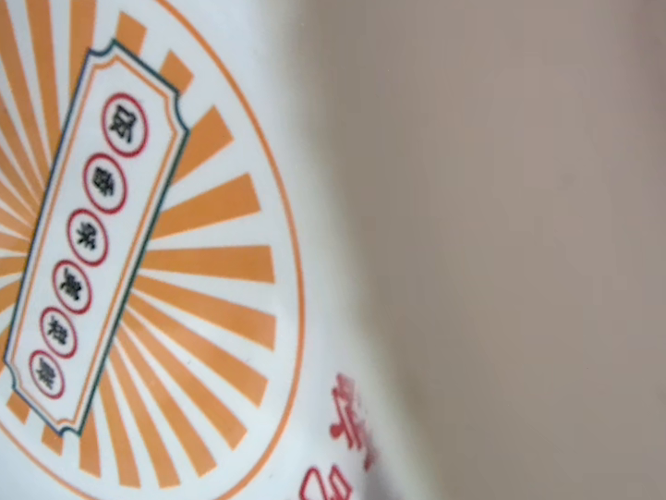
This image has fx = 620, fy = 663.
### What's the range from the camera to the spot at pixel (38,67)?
Approximately 13.4 cm.

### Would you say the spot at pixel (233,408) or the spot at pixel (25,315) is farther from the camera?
That would be the spot at pixel (25,315).

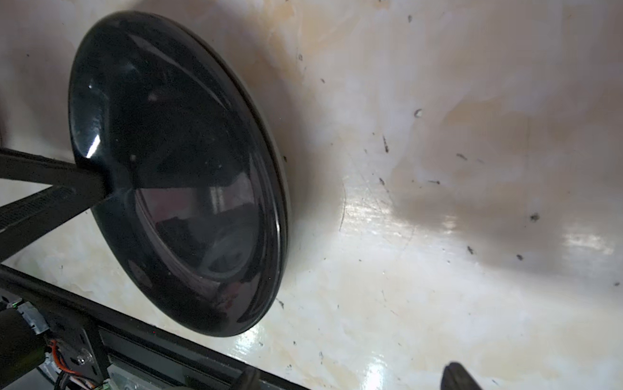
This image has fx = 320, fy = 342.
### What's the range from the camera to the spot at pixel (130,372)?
Approximately 31.9 cm.

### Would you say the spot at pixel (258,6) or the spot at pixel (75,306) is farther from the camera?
That would be the spot at pixel (75,306).

